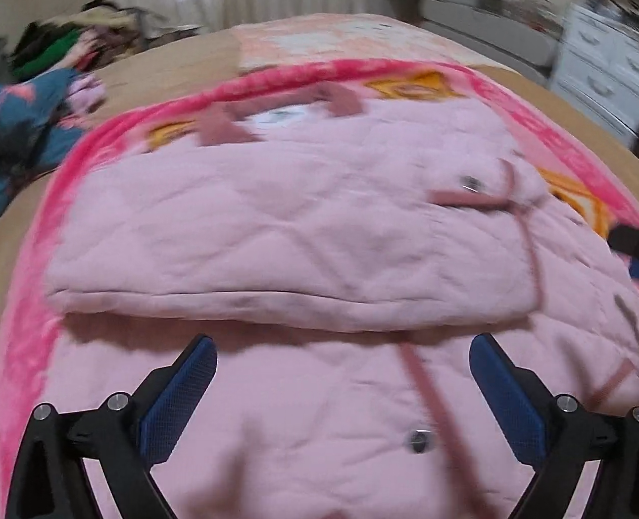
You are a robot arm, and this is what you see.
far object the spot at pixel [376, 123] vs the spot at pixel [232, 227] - The spot at pixel [376, 123]
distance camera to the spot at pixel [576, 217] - 0.248m
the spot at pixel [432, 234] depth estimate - 0.191m
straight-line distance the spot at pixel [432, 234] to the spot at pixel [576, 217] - 0.212m
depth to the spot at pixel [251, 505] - 0.127m
